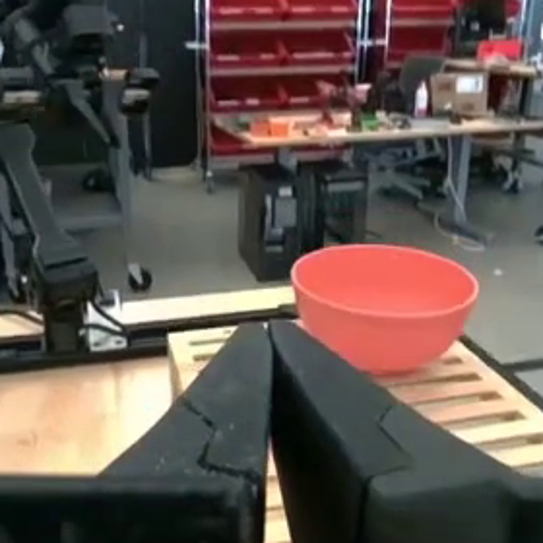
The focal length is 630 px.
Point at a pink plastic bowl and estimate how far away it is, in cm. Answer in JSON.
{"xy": [386, 295], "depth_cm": 57.6}
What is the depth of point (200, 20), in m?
3.605
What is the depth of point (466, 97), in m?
2.912
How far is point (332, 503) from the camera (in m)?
0.069
